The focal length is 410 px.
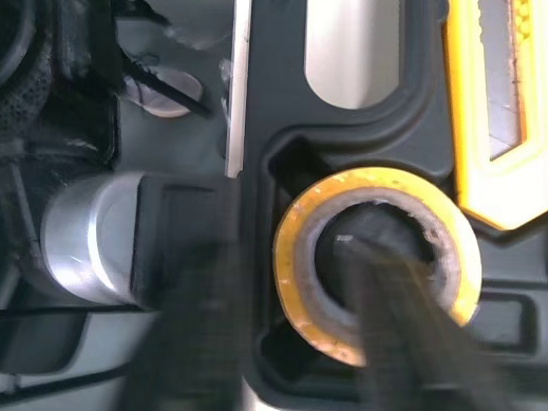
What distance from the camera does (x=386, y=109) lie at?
0.102 m

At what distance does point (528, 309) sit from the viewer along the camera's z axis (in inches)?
4.13

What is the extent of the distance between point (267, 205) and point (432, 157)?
0.141 feet

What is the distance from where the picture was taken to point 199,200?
0.103 metres

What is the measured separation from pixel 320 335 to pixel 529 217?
61mm

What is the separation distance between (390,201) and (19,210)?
0.242m

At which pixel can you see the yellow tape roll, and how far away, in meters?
[380,178], 0.103 meters

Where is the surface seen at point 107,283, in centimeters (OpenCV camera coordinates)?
(-9.9, 4.6, 24.1)

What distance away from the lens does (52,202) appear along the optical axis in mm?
257

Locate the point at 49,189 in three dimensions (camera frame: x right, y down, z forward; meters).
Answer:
(-0.144, -0.010, 0.260)

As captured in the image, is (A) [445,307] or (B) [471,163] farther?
(B) [471,163]

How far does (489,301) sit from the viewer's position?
4.20 inches

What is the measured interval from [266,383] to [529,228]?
7.7 cm

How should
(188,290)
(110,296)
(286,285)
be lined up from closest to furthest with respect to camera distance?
(188,290)
(286,285)
(110,296)

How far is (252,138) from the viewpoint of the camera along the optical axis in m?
0.105

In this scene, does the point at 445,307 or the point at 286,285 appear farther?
the point at 286,285

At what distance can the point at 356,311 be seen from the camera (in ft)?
0.285

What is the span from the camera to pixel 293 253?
99mm
